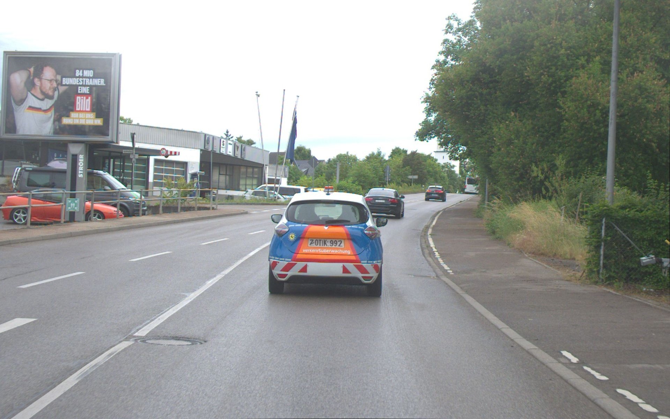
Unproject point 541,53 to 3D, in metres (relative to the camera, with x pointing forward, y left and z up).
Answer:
(42.53, -7.42, 5.35)

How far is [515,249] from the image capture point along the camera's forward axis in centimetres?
3027

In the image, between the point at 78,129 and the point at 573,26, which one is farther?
the point at 573,26

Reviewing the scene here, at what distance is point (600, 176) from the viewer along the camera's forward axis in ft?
113

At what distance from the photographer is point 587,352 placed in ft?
37.7

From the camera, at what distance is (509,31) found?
142 ft

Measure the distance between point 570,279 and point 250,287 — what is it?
253 inches

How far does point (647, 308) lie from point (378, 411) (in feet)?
28.4

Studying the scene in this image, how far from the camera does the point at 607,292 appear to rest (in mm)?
18845

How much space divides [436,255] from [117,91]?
548 inches

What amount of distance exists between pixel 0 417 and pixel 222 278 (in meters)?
11.9

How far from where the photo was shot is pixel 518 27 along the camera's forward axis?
43.0m

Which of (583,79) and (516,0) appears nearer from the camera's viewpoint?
(583,79)

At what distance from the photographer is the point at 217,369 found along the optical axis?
9985 mm

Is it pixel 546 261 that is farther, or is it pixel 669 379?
pixel 546 261

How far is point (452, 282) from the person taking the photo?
20.9 meters

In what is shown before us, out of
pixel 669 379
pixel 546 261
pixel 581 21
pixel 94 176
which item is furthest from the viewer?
pixel 581 21

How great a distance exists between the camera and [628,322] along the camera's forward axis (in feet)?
47.6

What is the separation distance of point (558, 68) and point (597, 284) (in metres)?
21.7

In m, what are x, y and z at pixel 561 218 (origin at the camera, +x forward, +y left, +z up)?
(32.36, -6.18, -0.36)

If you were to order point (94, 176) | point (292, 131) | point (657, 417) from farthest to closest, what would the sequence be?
point (292, 131) → point (94, 176) → point (657, 417)

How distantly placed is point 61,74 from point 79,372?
29831mm

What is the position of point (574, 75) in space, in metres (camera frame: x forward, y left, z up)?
(40.74, -8.25, 4.37)
